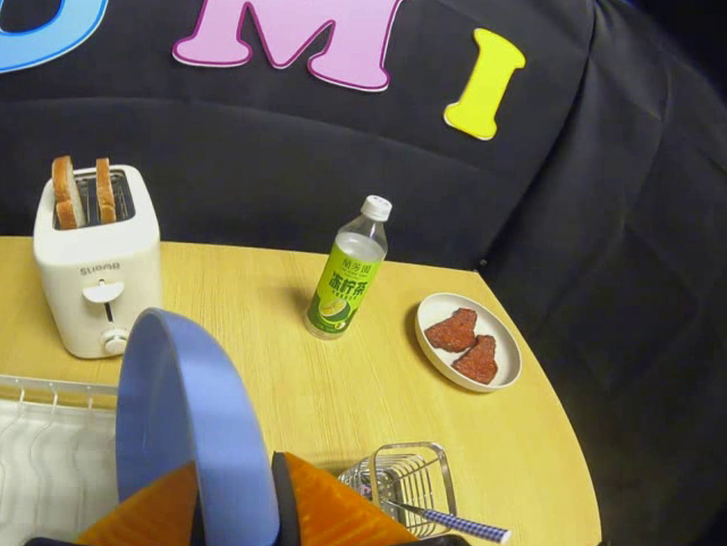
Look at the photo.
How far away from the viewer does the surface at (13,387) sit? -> about 0.226 meters
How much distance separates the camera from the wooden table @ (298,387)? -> about 0.392 meters
